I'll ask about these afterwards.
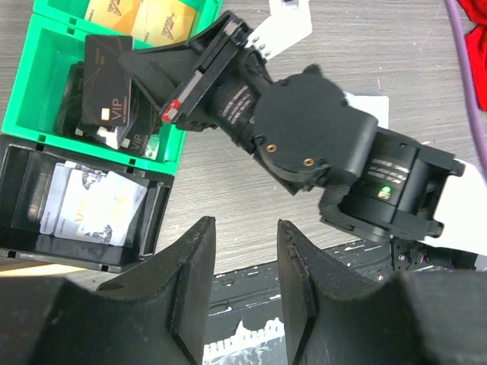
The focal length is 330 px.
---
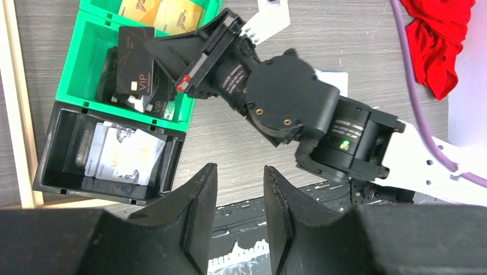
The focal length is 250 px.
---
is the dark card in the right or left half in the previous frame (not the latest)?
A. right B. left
B
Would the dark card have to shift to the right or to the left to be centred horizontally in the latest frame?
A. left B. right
B
